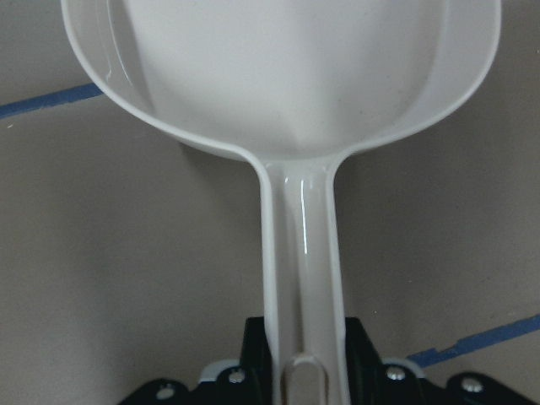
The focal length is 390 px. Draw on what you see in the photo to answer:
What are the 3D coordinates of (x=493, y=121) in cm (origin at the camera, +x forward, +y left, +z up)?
(28.5, -16.1, 6.0)

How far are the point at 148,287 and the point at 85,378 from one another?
6.9 cm

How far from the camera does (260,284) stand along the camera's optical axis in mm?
263

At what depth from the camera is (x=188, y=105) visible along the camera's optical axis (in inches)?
8.67

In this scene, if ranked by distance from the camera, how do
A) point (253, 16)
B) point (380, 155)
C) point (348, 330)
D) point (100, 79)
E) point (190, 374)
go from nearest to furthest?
1. point (348, 330)
2. point (100, 79)
3. point (253, 16)
4. point (190, 374)
5. point (380, 155)

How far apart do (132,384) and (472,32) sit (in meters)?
0.286

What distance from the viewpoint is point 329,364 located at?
0.137 m

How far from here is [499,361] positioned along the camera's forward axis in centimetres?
26.6

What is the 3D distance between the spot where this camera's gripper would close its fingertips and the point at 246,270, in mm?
108

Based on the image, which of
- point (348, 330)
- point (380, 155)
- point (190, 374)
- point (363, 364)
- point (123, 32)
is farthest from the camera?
point (380, 155)

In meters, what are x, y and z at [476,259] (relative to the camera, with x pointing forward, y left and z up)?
(0.273, -0.142, -0.039)

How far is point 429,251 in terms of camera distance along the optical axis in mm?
272

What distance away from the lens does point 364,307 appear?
0.265 m

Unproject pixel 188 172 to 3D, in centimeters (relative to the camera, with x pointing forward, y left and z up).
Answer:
(27.0, 5.8, 2.2)

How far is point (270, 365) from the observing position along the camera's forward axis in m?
0.134

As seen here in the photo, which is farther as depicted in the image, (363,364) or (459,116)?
(459,116)

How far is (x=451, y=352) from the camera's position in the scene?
0.868 ft

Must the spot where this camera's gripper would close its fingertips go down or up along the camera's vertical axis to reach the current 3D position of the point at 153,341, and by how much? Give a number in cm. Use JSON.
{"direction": "down", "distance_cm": 3.3}

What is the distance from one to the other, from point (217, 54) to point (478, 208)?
0.676 ft

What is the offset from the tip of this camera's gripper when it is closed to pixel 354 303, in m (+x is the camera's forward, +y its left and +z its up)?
(0.105, -0.043, -0.010)

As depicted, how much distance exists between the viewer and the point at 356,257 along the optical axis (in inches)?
10.58

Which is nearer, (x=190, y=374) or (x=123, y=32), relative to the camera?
(x=123, y=32)

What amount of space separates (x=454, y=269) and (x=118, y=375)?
0.774ft

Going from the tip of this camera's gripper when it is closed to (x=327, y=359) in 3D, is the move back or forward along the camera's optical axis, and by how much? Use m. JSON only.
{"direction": "back", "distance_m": 0.022}

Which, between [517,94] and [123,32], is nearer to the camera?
[123,32]

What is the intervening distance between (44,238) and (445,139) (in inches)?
11.26

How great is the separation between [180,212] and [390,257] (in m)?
0.147
